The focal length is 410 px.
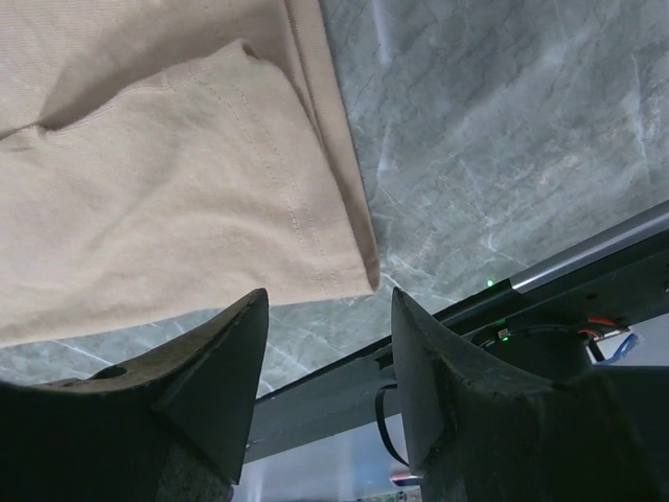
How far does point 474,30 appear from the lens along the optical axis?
0.122 meters

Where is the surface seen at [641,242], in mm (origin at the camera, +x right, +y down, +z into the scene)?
(147, -3, 200)

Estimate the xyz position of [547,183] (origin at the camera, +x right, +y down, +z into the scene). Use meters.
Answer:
(0.085, -0.027, 0.171)

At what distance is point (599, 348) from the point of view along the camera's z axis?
28.0 centimetres

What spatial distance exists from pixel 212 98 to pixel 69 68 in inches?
1.75

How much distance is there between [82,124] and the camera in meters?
0.145

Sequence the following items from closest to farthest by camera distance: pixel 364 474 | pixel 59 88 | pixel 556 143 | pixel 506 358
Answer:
pixel 59 88, pixel 556 143, pixel 506 358, pixel 364 474

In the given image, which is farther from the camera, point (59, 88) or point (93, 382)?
point (59, 88)

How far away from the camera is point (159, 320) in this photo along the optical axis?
0.256m

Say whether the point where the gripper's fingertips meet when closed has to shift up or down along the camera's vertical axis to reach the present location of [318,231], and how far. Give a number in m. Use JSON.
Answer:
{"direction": "up", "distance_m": 0.027}

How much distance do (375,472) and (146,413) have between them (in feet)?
2.169

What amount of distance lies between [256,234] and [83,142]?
3.05 inches

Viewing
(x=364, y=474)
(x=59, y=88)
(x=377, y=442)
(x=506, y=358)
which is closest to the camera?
(x=59, y=88)

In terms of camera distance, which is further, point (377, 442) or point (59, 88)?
point (377, 442)

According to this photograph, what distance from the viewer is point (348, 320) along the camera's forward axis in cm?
26.0

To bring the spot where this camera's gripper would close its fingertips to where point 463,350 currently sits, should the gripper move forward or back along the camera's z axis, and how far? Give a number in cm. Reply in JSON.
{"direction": "back", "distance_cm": 5.9}

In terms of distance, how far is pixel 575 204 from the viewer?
181mm

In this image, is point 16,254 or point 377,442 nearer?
point 16,254

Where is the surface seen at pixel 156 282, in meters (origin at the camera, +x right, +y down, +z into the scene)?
(-0.102, 0.019, 0.224)

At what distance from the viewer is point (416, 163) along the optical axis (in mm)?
162

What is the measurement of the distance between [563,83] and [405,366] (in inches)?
4.21

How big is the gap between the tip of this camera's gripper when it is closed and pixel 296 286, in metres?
0.080

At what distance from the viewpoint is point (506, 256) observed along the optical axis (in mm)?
211

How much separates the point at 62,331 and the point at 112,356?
0.144ft

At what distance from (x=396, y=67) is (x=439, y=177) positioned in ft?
0.170

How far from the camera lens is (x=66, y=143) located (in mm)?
152

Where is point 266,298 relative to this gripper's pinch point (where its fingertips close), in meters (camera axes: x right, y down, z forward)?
(-0.022, -0.001, -0.006)
